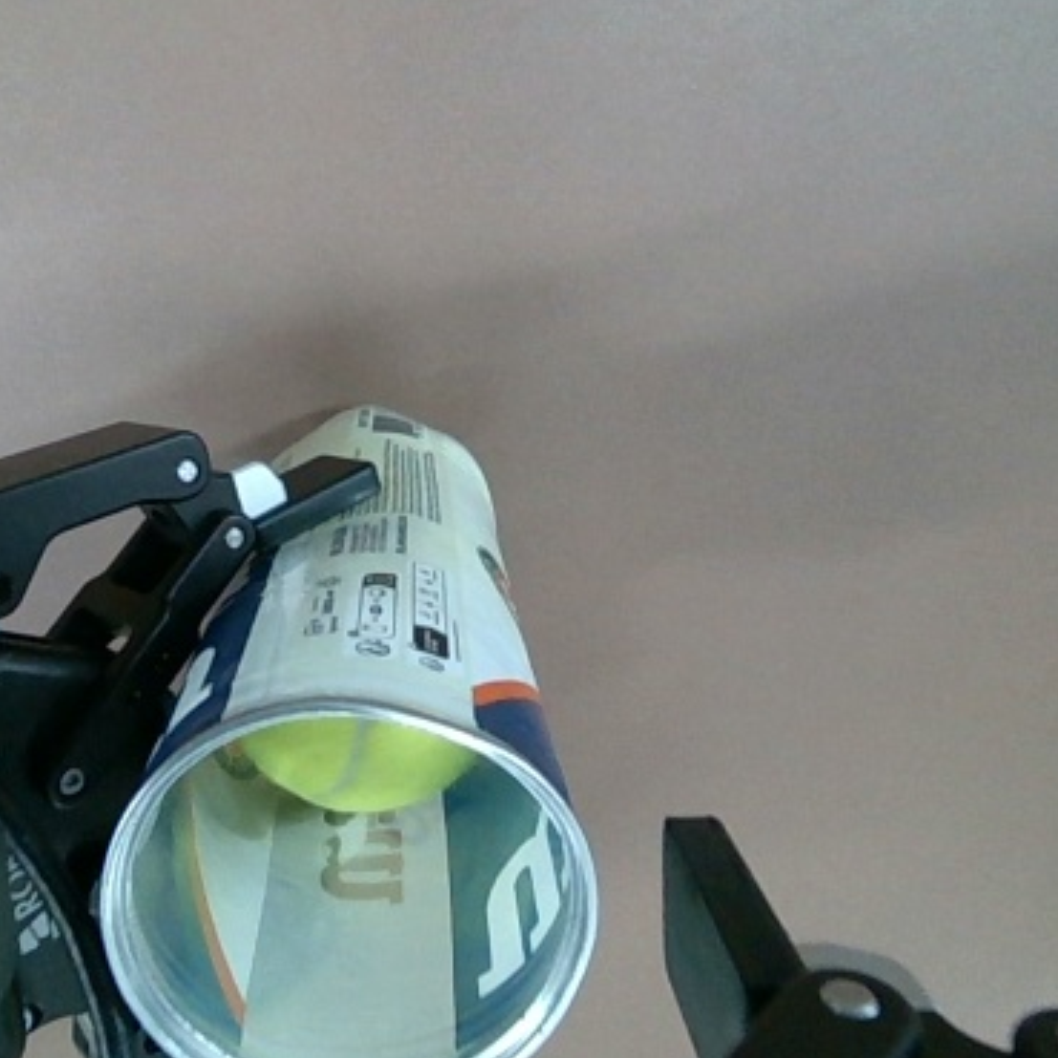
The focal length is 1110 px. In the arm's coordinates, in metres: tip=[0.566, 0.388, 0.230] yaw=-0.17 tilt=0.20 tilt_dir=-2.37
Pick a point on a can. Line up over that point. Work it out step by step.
Can: at (405, 577)
Spot straight below the gripper: (431, 497)
Offset right in the picture ≈ 0.001 m
Offset up in the picture ≈ 0.006 m (measured in the arm's xy plane; from this camera angle, the point appears below the landing spot)
Picture right, in the arm's axes = (cos(yaw), sin(yaw)) = (cos(-0.17), sin(-0.17)) = (0.986, -0.169)
Picture up, in the arm's axes = (-sin(yaw), cos(yaw)) = (0.169, 0.986)
Move = offset right × picture right + offset up × picture up = 0.001 × (0.986, -0.169) + 0.006 × (0.169, 0.986) = (0.002, 0.006) m
New position = tip + move = (0.566, 0.388) + (0.002, 0.006) = (0.568, 0.394) m
Distance to move = √(0.002² + 0.006²) = 0.006 m
Lined up before moving (within 0.02 m)? 0.006 < 0.02, so yes
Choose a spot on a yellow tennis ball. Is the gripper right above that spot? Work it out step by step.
Yellow tennis ball: at (348, 758)
Spot straight below the gripper: (431, 497)
Offset right in the picture ≈ -0.012 m
Offset up in the picture ≈ -0.036 m
Picture right, in the arm's axes = (cos(yaw), sin(yaw)) = (cos(-0.17), sin(-0.17)) = (0.986, -0.169)
Picture up, in the arm's axes = (-sin(yaw), cos(yaw)) = (0.169, 0.986)
Move = offset right × picture right + offset up × picture up = -0.012 × (0.986, -0.169) + (-0.036) × (0.169, 0.986) = (-0.018, -0.033) m
New position = tip + move = (0.566, 0.388) + (-0.018, -0.033) = (0.548, 0.355) m
Distance to move = √((-0.018)² + (-0.033)²) = 0.038 m
Lined up (within 0.02 m)? 0.038 ≥ 0.02, so no
